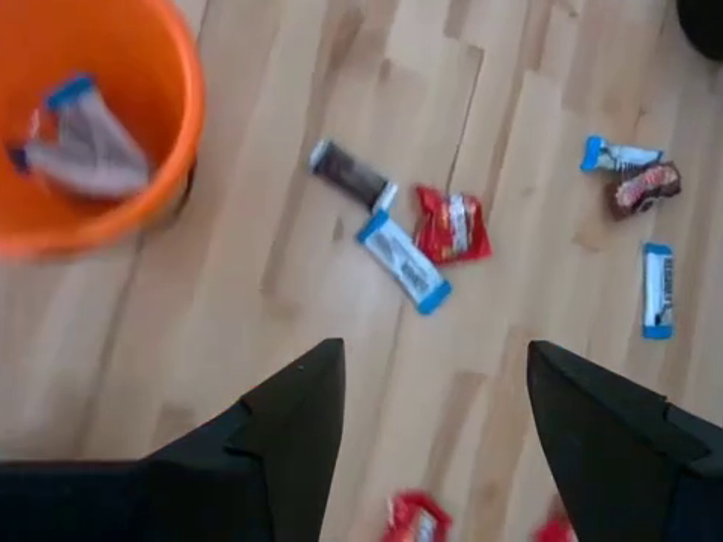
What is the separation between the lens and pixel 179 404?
37.6 cm

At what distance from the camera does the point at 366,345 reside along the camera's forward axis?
407 millimetres

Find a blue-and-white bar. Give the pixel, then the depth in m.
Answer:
(88, 139), 0.338 m

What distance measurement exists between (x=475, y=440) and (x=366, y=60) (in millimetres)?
342

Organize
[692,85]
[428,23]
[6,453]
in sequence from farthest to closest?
[692,85], [428,23], [6,453]

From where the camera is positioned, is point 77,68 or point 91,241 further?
point 77,68

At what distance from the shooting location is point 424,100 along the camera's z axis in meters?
0.424

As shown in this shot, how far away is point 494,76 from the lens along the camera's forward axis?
0.440 metres

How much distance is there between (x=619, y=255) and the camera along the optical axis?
1.516 feet

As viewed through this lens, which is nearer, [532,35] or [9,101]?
[9,101]

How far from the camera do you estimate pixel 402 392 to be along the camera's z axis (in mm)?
412

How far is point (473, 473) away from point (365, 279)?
19.8cm

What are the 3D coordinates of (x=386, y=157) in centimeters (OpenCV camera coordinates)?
(2.2, -9.7, 41.6)

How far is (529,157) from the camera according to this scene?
1.459 feet

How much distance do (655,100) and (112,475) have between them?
1.893 feet

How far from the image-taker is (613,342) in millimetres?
457

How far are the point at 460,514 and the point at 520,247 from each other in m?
0.243

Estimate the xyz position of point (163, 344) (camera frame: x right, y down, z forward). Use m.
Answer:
(-0.147, 0.055, 0.375)
